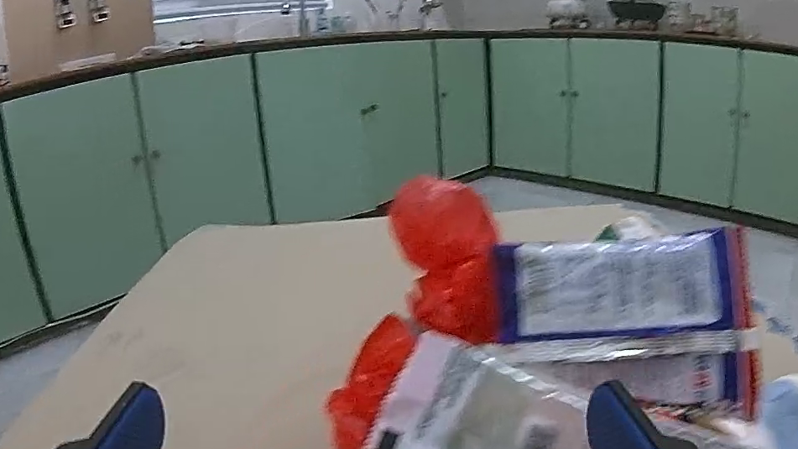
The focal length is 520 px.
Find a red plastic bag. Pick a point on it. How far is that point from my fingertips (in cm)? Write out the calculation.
Where the fingertips would meet: at (378, 381), depth: about 13.1 cm
Red plastic bag: at (353, 406), depth: about 22.1 cm
Ahead = object depth - fingertip depth = 22.1 - 13.1 = 9.0 cm
Right of the fingertips: about -1.1 cm
Down from the fingertips: about 3.6 cm
Straight-line distance = sqrt(ahead^2 + right^2 + down^2) = sqrt(9.0^2 + (-1.1)^2 + 3.6^2) = 9.8 cm
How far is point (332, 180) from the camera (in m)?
2.003
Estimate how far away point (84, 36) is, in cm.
140.6
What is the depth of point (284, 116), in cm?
179.0
